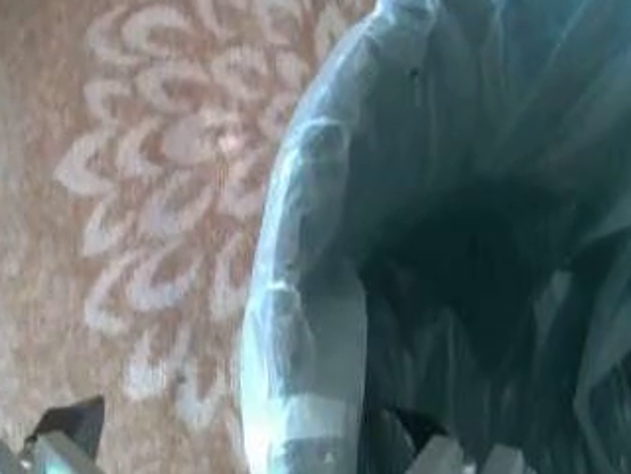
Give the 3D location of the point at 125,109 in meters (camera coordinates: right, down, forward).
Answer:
(-0.165, -0.083, 0.531)

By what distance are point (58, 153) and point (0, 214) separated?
61 mm

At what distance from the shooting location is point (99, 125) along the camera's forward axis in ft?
1.721

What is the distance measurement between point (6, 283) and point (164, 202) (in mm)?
137

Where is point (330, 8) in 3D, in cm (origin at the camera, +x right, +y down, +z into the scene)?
(1.0, -14.3, 53.5)

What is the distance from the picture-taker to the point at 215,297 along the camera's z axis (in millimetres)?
489

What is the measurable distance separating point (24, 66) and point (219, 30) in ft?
0.592

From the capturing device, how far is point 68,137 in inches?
20.48

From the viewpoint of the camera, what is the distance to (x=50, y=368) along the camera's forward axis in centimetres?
46.0

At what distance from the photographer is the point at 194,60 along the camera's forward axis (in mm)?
546

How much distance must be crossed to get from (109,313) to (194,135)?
0.430ft

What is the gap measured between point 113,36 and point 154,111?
0.074 meters

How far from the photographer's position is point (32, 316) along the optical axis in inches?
18.66

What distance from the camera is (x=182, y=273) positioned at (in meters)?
0.493

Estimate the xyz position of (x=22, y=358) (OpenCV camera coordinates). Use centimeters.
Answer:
(-22.5, 7.0, 46.2)

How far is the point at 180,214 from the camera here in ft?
1.672

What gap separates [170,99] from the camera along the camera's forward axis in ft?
1.760
